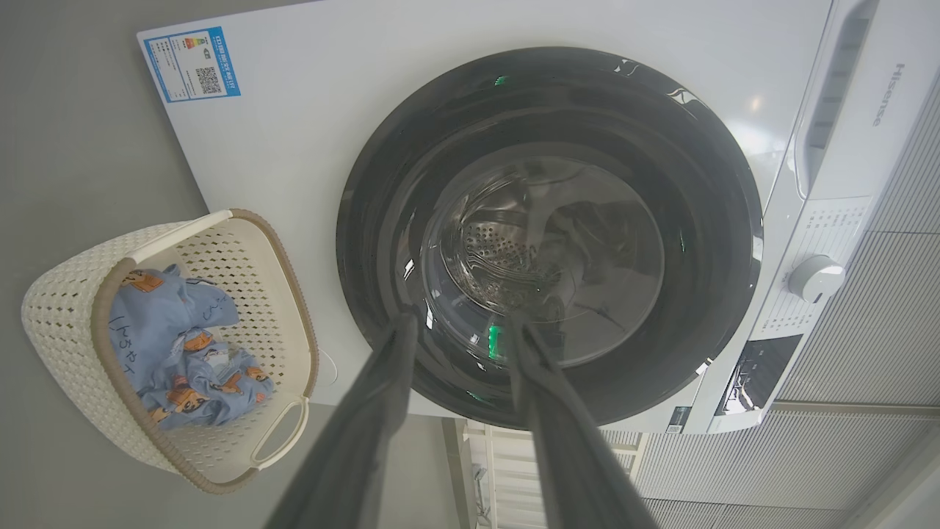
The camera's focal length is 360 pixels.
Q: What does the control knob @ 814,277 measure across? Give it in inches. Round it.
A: Probably around 2in.
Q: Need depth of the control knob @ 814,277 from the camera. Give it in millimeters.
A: 399mm, roughly.
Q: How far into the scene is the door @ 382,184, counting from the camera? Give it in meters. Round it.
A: The door @ 382,184 sits about 0.39m away.
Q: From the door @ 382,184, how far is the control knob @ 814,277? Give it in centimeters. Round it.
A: Straight line: 50cm.
